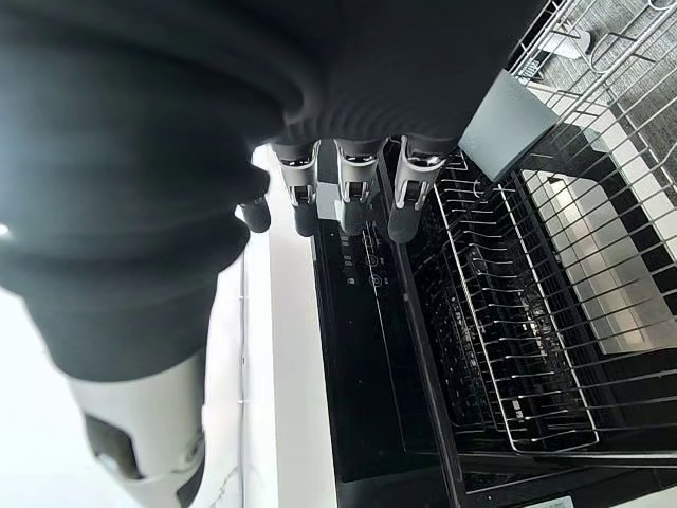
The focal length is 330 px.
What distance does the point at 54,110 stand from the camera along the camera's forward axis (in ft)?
0.128

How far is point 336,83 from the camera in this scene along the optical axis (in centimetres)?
6.7

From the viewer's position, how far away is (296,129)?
82 millimetres

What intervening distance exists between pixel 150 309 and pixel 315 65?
0.050 meters

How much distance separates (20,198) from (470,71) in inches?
3.23

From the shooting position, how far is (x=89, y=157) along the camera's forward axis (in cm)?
4.3

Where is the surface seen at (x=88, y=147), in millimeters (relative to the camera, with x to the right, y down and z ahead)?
(-30, -16, 42)

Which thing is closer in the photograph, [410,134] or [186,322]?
[186,322]

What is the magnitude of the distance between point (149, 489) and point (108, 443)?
1.6cm

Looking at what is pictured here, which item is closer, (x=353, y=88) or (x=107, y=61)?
(x=107, y=61)

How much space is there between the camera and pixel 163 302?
55 millimetres

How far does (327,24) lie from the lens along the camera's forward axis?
0.175 feet

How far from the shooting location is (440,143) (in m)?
0.108

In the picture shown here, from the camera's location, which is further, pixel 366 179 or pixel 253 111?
pixel 366 179

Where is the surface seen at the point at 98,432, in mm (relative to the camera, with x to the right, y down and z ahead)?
(-42, 30, 63)

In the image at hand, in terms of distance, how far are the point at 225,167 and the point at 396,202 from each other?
117 mm

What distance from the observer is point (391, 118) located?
0.265ft

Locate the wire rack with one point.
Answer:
[508, 319]
